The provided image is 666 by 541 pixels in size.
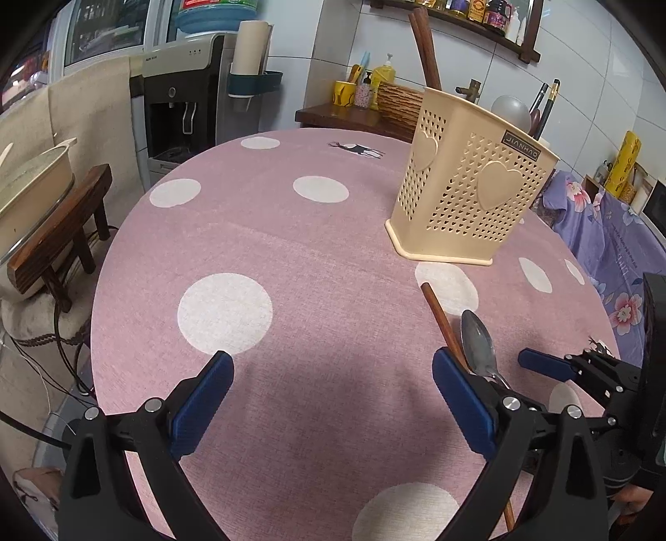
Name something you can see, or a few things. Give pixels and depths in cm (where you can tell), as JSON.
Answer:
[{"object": "cream pot", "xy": [29, 183]}, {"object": "spoon", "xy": [479, 341], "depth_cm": 16.7}, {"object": "flowered purple cloth", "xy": [616, 250]}, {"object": "holder", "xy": [470, 183], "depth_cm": 17.7}, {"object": "water dispenser", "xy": [183, 96]}]

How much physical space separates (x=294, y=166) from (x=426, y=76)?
0.748 feet

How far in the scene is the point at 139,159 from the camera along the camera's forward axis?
628 millimetres

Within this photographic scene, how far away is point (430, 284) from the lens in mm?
219

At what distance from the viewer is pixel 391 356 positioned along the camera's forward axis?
164 millimetres

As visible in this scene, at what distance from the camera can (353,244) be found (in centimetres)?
23.7

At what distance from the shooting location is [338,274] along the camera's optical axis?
0.681ft

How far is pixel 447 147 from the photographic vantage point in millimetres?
156

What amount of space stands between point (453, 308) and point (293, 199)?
7.97 inches

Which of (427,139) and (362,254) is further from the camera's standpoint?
(362,254)

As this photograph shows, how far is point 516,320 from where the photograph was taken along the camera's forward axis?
0.686 feet

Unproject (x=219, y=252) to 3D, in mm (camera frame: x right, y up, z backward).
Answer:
(-97, 23, -201)

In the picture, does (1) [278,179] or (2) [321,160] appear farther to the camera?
(2) [321,160]

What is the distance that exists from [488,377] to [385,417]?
0.092 m

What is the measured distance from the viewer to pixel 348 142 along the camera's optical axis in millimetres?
460

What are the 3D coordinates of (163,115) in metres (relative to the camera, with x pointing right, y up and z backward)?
(-0.539, 0.519, -0.550)

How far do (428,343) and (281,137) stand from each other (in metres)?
0.441

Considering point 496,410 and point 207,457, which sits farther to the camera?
point 207,457
